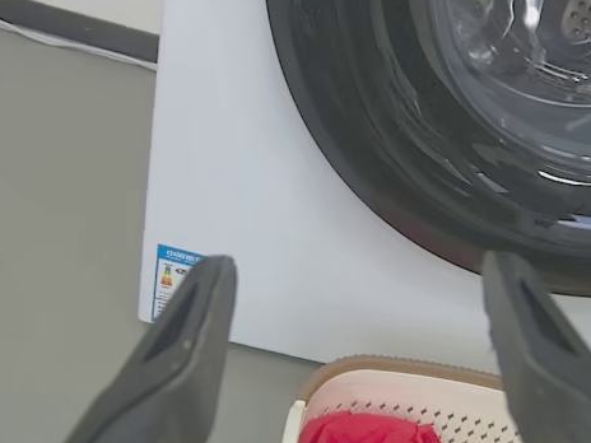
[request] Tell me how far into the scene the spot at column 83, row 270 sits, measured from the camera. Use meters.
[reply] 0.724 m.
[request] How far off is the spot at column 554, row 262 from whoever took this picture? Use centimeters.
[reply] 48.7 cm.
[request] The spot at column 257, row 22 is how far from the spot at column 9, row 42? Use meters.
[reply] 0.747 m.
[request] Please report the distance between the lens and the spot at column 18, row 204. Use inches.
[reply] 30.5 in.
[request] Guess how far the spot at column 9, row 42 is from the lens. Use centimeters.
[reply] 101.7 cm.
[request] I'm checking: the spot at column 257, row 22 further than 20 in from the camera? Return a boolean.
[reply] False
